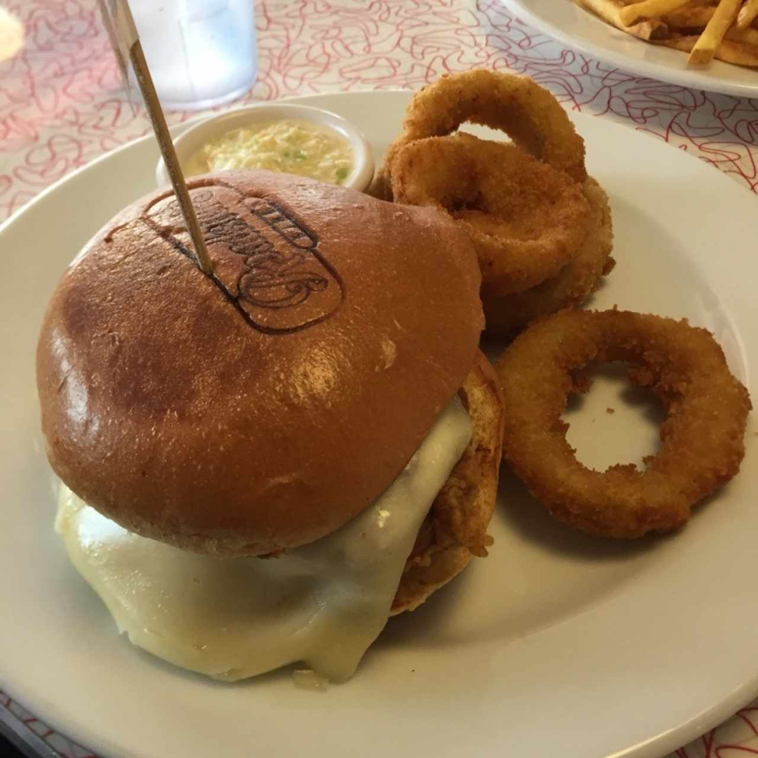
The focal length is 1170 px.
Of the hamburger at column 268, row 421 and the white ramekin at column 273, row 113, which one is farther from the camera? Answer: The white ramekin
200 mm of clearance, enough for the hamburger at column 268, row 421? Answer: Yes
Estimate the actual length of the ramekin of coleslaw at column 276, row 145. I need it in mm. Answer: Around 66 mm
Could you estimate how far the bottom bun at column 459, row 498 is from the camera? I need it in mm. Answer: Around 286 mm
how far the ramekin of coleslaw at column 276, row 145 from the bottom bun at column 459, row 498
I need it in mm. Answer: Around 157 mm
